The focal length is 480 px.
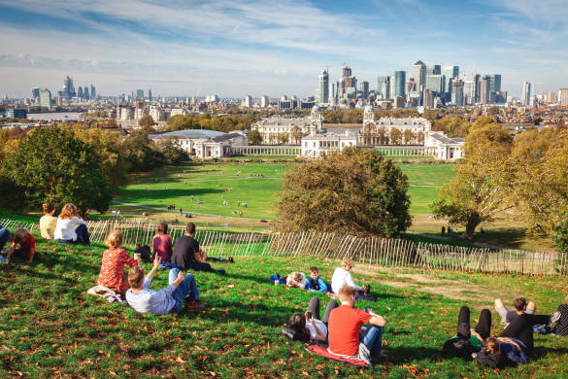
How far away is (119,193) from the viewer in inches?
2362

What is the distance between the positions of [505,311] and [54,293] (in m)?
8.98

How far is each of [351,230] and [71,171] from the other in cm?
2034

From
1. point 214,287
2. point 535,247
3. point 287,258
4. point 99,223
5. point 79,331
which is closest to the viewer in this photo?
point 79,331

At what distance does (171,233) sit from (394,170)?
1689 centimetres

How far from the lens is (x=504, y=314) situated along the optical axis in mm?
9665

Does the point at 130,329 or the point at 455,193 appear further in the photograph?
the point at 455,193

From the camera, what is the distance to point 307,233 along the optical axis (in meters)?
19.3

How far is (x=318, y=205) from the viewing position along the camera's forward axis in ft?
79.0

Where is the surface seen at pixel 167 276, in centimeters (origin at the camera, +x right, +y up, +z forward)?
(-269, -201, 1106)

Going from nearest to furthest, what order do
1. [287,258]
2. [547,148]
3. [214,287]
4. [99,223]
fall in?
[214,287] → [287,258] → [99,223] → [547,148]

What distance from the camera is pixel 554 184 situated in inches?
1274

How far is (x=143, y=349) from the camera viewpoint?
7370mm

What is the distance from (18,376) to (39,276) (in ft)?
13.4

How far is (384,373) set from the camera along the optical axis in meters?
7.28

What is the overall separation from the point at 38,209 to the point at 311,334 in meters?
31.2

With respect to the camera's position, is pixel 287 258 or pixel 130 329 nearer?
pixel 130 329

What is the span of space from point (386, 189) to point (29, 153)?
981 inches

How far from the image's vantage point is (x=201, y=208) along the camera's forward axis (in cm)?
4975

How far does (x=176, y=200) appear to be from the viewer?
54.8 meters

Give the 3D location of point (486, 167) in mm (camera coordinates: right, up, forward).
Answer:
(14857, 1597, 34827)

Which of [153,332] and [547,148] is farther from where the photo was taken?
[547,148]

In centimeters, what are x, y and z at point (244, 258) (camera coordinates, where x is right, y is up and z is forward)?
(-145, -253, 1743)
